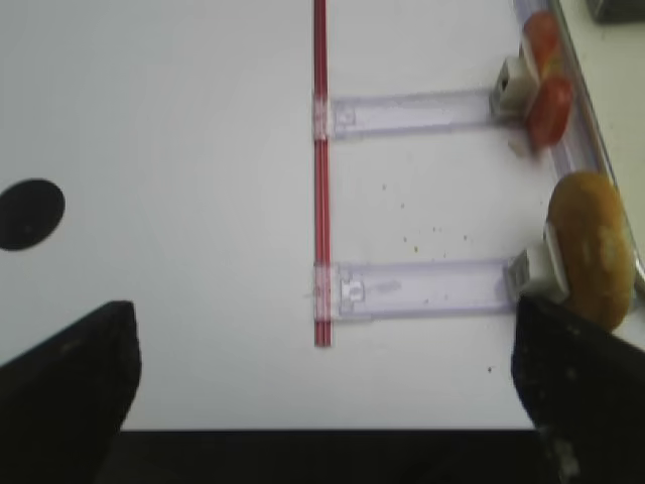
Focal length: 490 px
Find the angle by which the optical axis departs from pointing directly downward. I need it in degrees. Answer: about 23°
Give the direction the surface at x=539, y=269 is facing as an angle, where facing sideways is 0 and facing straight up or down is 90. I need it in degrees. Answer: about 76°
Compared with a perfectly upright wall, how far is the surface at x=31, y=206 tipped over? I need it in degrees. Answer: about 89°
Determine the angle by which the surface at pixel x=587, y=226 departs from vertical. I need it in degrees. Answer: about 8°
